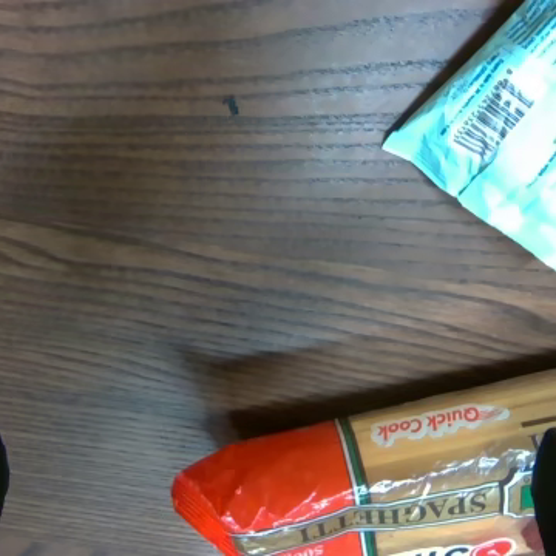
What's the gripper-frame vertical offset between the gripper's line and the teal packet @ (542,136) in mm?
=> 43 up
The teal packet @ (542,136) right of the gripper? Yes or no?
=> yes
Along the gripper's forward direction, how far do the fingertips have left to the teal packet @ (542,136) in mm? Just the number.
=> 94
